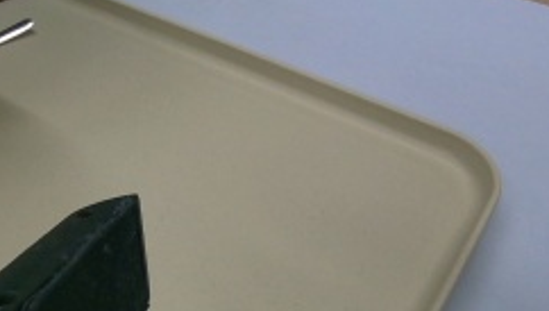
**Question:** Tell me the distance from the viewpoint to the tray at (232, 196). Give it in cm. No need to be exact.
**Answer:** 21 centimetres, roughly.

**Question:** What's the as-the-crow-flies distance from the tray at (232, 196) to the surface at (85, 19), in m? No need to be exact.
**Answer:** roughly 0.19 metres

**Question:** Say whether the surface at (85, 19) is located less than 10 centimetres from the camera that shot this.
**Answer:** no

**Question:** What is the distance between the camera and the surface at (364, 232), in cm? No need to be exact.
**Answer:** Estimated at 19 centimetres.

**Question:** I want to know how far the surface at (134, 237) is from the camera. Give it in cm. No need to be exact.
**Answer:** It's 9 centimetres away.

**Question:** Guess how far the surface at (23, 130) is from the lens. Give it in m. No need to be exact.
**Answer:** 0.24 metres.

